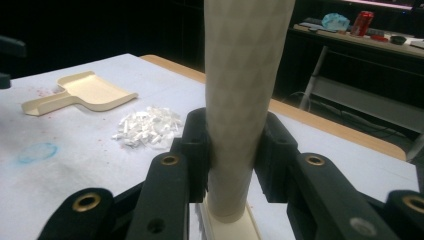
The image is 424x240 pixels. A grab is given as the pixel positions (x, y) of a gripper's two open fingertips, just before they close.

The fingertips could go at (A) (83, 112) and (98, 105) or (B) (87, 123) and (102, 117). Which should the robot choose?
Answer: A

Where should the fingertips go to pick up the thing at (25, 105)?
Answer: [[75, 111], [93, 100]]

